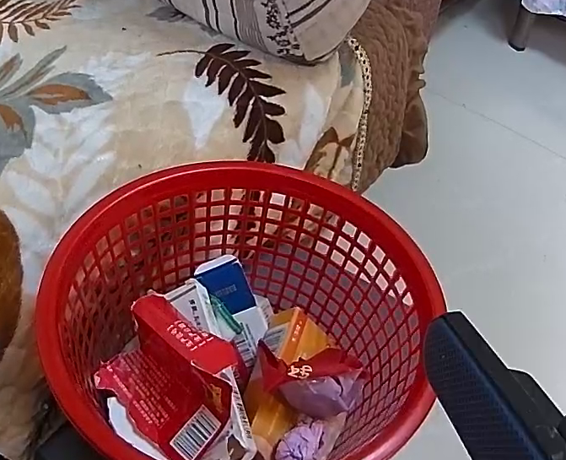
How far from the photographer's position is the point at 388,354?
305 mm

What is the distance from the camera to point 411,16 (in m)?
0.57

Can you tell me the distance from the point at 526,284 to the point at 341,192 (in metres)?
0.71

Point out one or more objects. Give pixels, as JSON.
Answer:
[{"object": "red mesh basket", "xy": [397, 254]}]

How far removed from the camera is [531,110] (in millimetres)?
1329

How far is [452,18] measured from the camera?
1.71 meters

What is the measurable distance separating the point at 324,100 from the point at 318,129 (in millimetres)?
28

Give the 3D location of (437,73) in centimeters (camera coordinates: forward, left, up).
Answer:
(139.3, -45.2, 43.3)

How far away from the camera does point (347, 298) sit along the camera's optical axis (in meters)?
0.35

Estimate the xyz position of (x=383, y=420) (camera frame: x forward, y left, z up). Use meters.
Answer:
(0.253, -0.054, -0.099)

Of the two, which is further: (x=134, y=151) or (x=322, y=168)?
(x=322, y=168)

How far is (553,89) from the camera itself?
1.45 m

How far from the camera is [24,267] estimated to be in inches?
10.62

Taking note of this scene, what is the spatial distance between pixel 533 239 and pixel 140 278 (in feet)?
2.87

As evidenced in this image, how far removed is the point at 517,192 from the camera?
1.06 m

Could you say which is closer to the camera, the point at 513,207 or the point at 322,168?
the point at 322,168

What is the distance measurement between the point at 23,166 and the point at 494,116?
1237 mm

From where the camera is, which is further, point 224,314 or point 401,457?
point 401,457
